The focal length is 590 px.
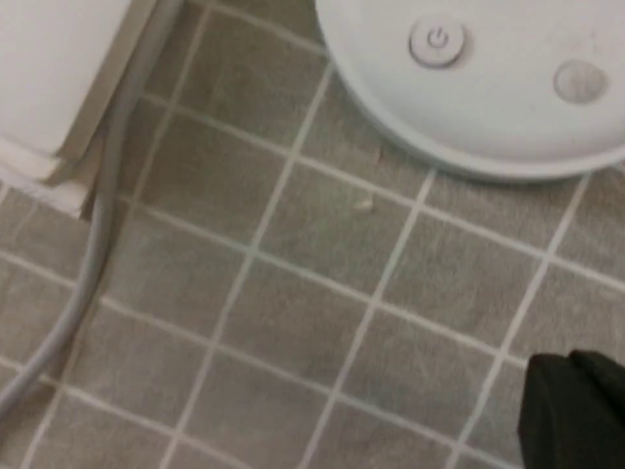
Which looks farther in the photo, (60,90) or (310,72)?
(310,72)

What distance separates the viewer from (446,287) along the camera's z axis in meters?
0.205

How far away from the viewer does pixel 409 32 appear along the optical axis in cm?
17.1

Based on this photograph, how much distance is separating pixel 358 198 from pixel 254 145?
4.1 centimetres

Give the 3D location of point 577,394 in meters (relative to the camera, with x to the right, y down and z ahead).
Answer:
(0.039, 0.024, 0.085)

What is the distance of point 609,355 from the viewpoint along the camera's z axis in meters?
0.198

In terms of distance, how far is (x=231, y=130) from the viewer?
212 millimetres

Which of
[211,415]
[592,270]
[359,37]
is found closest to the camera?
[359,37]

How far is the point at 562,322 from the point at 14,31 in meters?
0.197

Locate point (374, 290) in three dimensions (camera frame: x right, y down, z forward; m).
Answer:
(0.022, 0.020, 0.208)

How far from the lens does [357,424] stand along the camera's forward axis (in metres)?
0.211

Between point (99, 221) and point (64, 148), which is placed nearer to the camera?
point (64, 148)

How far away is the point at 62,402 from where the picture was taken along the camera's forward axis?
8.87 inches

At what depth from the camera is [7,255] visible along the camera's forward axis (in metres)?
0.227

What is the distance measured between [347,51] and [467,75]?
36mm

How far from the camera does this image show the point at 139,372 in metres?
0.221

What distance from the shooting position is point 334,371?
211mm

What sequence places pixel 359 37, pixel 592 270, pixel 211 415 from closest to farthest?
pixel 359 37 → pixel 592 270 → pixel 211 415

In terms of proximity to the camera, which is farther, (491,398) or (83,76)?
(491,398)

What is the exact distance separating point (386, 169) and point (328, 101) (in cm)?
3.1

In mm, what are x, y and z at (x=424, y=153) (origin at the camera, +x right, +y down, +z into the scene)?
(34, -25, 180)

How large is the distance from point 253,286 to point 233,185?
3.7 cm

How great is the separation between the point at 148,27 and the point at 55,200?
0.070 metres
